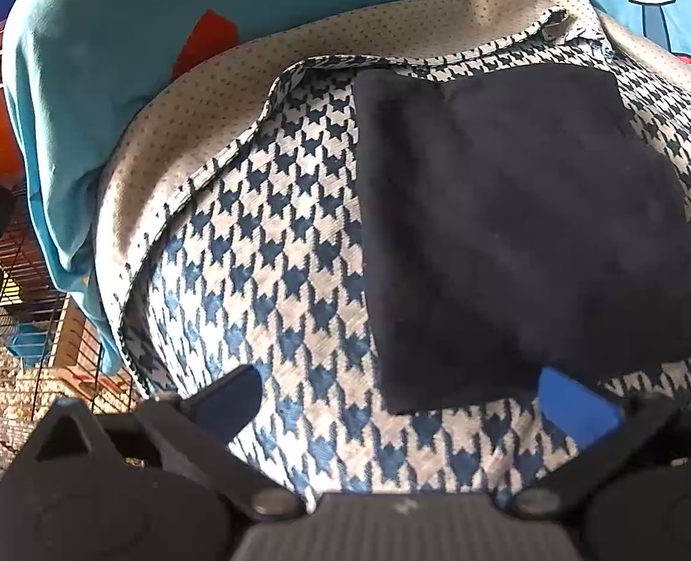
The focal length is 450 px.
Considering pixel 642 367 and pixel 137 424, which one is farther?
pixel 642 367

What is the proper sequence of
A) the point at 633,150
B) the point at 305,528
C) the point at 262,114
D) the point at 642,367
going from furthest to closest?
the point at 262,114 > the point at 633,150 > the point at 642,367 > the point at 305,528

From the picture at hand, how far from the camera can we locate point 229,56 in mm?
272

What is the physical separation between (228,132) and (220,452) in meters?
0.248

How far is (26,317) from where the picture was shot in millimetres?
575

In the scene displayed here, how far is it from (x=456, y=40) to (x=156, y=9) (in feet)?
0.908

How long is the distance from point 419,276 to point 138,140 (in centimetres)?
19.5

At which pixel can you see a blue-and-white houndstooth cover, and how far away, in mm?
(277, 258), 228 mm

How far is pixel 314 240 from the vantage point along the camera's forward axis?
0.754 ft

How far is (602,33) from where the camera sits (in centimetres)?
35.0

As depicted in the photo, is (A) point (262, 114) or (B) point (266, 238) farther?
(A) point (262, 114)

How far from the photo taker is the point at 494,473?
0.536ft

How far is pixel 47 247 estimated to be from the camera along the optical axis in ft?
0.880

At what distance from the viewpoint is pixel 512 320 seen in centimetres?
18.2

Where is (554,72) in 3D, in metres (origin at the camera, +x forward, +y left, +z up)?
(0.250, -0.137, 0.140)

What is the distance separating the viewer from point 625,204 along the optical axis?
0.199 m

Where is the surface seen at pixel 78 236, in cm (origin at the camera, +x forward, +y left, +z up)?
(25.7, 18.0, 2.7)

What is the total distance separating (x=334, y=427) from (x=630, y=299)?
14.9 cm
